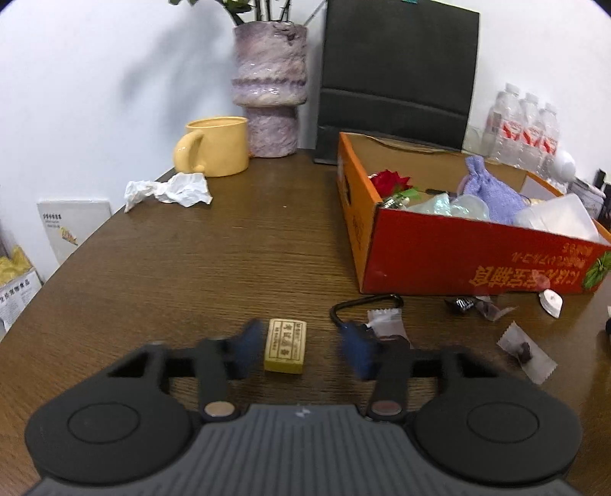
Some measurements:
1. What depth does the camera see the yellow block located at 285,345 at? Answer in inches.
6.0
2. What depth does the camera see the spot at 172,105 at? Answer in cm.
52.2
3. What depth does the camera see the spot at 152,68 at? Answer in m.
0.468
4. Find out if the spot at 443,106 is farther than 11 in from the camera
yes
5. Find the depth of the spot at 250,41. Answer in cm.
34.6
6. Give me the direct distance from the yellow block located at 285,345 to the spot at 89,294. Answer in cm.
17.0
